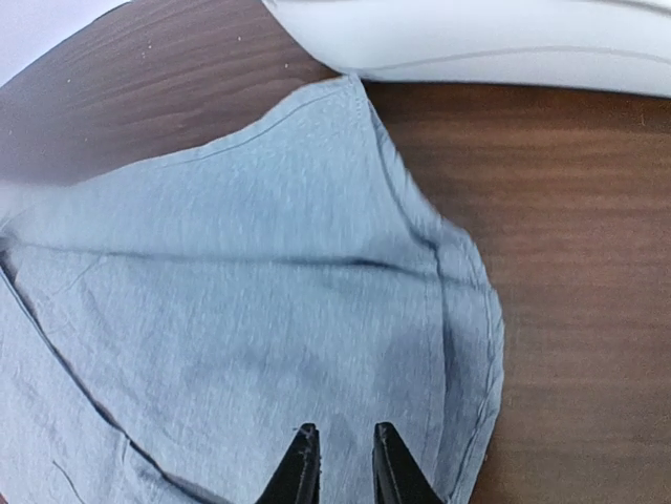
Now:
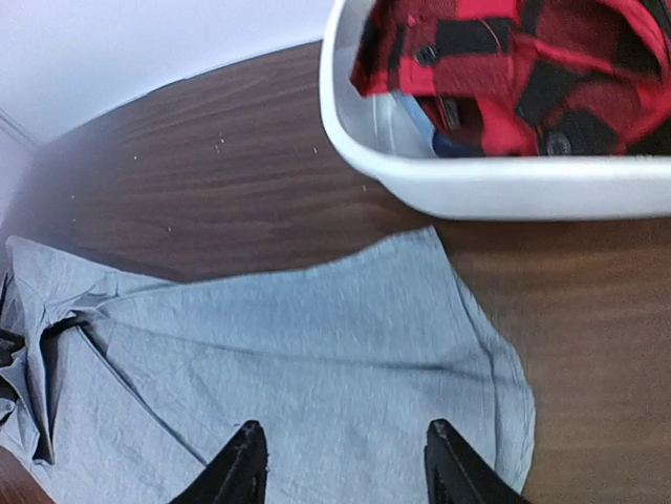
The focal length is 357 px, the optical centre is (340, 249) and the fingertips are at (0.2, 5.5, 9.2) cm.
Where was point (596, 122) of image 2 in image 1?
out of view
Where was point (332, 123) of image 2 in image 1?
out of view
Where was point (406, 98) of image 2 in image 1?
out of view
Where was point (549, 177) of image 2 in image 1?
out of view
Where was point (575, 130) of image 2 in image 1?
out of view
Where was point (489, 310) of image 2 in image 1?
[429, 187]
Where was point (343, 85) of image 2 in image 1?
out of view
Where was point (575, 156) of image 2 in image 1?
out of view
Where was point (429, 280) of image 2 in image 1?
[342, 138]
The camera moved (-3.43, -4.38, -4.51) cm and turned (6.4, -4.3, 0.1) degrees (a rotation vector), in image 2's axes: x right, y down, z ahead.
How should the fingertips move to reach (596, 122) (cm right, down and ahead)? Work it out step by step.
Same point in image 1: out of view, so can't triangulate
Estimated depth ≈ 12.1 cm
Right of the camera ≈ 11.2 cm
Down from the camera ≈ -5.6 cm
From the fingertips = (right, down, depth) − fingertips = (11.2, -5.6, 12.1) − (0.2, 5.5, 9.2) = (11.0, -11.1, 2.9) cm
Is that point where the fingertips would close? no
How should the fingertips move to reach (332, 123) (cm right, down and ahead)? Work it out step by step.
Same point in image 1: out of view, so can't triangulate
Estimated depth ≈ 17.4 cm
Right of the camera ≈ -0.4 cm
Down from the camera ≈ -6.4 cm
From the fingertips = (right, down, depth) − fingertips = (-0.4, -6.4, 17.4) − (0.2, 5.5, 9.2) = (-0.6, -11.9, 8.2) cm
Is that point where the fingertips would close? no
